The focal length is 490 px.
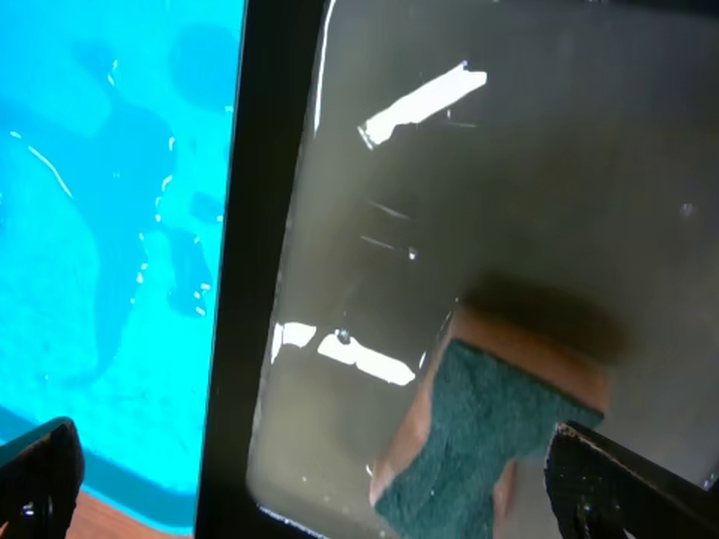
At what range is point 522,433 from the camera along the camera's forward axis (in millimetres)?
171

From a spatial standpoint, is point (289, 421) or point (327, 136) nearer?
point (327, 136)

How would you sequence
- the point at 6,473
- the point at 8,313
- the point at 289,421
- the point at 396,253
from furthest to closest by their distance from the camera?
the point at 8,313 > the point at 289,421 > the point at 396,253 > the point at 6,473

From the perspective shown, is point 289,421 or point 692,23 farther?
point 289,421

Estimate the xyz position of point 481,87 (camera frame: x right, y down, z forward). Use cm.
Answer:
(3.7, -5.6, 15.3)

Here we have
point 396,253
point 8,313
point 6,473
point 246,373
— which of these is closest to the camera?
point 6,473

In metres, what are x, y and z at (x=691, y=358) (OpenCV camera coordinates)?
(0.107, 0.029, 0.168)

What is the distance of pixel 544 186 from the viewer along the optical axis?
160mm

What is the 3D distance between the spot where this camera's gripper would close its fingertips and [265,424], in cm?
14.9

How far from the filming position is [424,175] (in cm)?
16.9

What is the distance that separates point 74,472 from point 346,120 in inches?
5.14

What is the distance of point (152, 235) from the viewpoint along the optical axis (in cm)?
21.1

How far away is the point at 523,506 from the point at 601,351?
0.08 meters

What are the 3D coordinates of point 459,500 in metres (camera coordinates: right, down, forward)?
(0.038, 0.088, 0.190)

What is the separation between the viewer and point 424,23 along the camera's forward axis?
0.15 metres

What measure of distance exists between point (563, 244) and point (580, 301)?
0.83 inches

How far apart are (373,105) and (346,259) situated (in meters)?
0.06

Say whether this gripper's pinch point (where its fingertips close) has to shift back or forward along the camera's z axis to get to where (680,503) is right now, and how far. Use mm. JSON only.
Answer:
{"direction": "back", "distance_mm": 28}

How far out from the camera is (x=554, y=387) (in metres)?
0.16

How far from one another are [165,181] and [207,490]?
13.7cm

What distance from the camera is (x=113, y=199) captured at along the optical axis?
20.9cm

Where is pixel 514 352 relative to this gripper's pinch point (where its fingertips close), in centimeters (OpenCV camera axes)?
(6.2, -0.6, 7.6)

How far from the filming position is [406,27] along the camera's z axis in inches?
5.99

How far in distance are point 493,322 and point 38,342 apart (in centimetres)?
24.8

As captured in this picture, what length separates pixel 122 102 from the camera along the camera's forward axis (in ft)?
0.62

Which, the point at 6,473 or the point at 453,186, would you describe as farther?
the point at 453,186

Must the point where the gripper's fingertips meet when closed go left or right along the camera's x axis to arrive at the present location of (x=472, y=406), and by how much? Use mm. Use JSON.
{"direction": "right", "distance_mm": 48}
